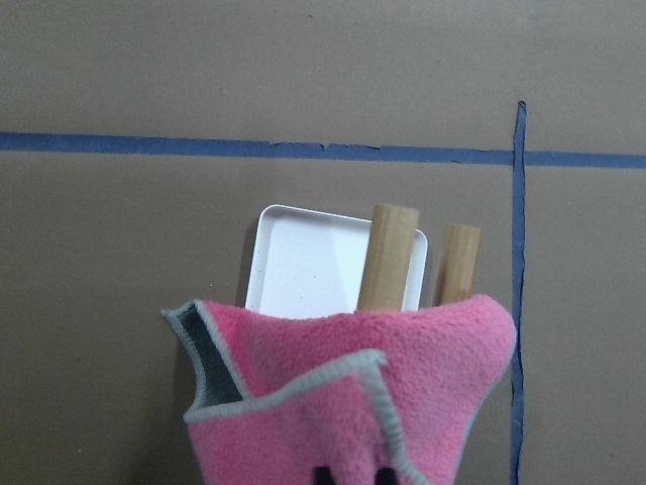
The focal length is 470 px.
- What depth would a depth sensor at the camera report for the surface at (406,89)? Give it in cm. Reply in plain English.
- Looks like 30 cm.
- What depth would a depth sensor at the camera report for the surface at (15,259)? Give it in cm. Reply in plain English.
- Looks like 25 cm.
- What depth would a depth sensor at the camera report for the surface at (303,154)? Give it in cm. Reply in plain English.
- Looks like 29 cm.
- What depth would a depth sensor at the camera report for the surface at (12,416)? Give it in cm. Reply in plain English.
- Looks like 25 cm.
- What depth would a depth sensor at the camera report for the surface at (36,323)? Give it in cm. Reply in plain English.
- Looks like 26 cm.
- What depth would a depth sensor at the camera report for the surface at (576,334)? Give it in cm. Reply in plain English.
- Looks like 33 cm.
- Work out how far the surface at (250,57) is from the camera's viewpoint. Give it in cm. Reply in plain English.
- Approximately 28 cm.
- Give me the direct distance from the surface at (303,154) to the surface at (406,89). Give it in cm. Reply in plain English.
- They're about 8 cm apart.
